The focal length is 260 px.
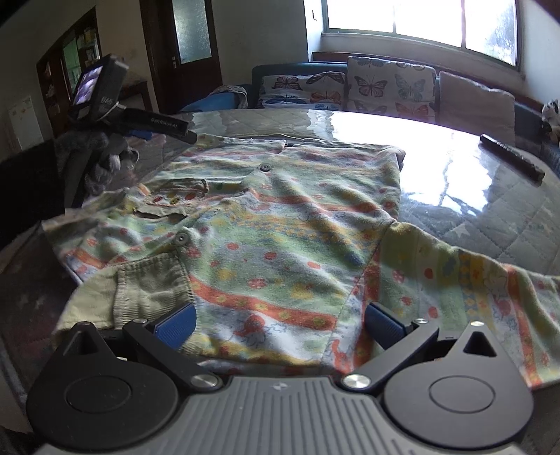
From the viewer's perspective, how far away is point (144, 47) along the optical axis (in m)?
1.83

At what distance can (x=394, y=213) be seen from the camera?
22.1 centimetres

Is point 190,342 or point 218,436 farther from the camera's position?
point 190,342

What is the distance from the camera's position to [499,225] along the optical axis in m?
0.21

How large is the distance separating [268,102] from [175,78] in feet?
4.96

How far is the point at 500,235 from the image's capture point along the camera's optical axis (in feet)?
0.65

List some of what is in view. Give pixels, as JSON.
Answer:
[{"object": "dark remote control", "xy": [511, 158]}]

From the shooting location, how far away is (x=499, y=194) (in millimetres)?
252

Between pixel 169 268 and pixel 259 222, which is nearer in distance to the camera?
pixel 169 268

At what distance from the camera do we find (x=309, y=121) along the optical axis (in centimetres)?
47.3

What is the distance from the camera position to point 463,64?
150.7 centimetres

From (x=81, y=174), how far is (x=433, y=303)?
0.38 meters

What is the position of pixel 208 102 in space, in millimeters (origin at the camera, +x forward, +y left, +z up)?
(1407, 444, 869)

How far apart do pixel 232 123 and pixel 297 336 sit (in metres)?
0.48

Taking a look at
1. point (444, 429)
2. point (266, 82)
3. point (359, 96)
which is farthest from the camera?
point (266, 82)

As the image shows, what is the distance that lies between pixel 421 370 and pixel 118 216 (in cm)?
31.0

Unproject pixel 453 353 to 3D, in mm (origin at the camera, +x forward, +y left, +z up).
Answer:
(60, -52, -33)

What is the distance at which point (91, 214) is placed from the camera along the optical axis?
281mm
